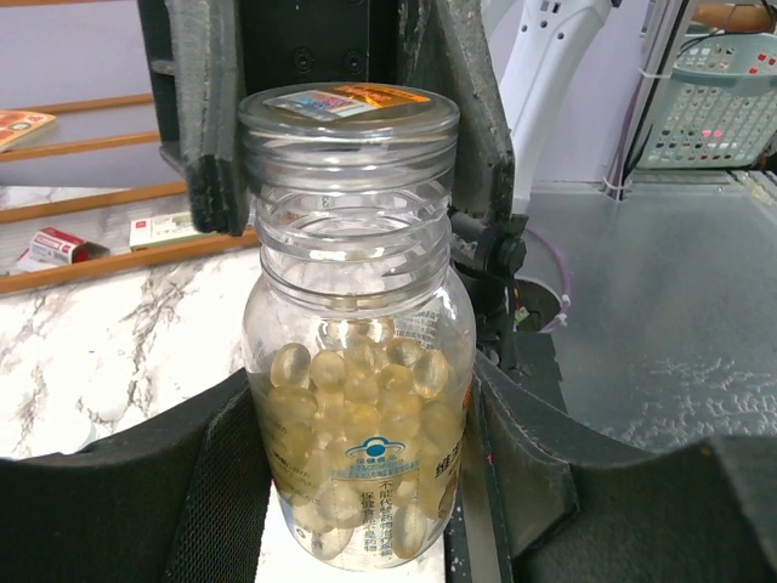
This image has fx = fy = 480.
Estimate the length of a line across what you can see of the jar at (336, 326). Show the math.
Actual span ≈ 5.0 cm
Opposite edges: (243, 328), (473, 325)
Span in the image = √((473 − 243)² + (328 − 325)²) = 230 px
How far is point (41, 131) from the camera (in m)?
0.549
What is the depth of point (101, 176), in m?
0.773
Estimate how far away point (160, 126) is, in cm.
13.1
